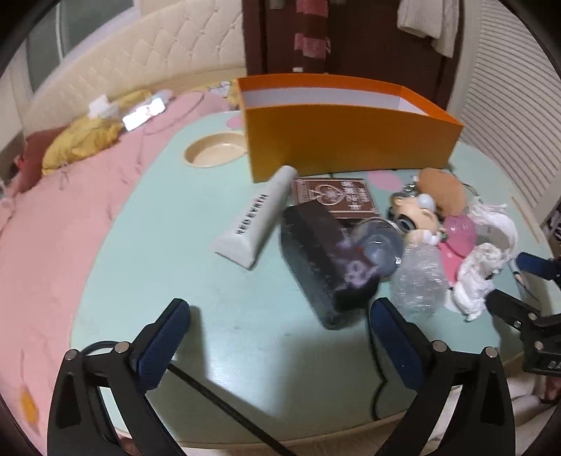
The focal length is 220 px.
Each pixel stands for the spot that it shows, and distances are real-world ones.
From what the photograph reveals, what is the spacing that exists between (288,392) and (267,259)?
7.8 centimetres

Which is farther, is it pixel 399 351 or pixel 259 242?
pixel 259 242

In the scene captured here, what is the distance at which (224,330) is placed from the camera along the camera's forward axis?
104mm

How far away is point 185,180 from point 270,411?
19.1cm

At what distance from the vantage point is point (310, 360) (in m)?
0.09

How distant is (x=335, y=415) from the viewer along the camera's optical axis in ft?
0.24

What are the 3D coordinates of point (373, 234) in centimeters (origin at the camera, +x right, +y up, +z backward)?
(5.4, 0.2, -11.6)

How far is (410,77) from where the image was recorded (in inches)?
19.92

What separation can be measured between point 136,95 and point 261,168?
0.81 meters

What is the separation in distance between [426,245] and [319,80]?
0.724 feet

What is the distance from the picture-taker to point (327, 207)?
12.8 centimetres

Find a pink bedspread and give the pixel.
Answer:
[52,218]

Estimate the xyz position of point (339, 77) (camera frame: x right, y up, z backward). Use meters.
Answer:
(0.073, 0.197, -0.205)

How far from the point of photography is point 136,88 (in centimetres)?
58.6

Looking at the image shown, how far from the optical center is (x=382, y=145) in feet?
0.53

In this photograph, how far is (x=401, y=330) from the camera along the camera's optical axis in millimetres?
72

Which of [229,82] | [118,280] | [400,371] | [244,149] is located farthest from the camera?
[229,82]

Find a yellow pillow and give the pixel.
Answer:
(82,141)

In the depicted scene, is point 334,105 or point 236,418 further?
point 334,105
